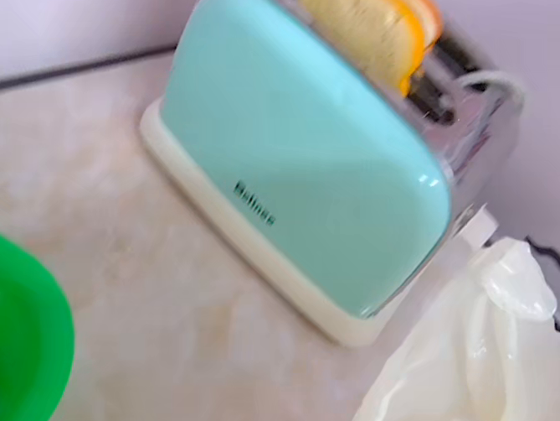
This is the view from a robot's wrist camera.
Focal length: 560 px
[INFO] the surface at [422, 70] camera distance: 42 cm
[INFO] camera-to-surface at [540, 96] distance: 63 cm
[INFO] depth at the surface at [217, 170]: 47 cm
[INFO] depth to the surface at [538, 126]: 64 cm
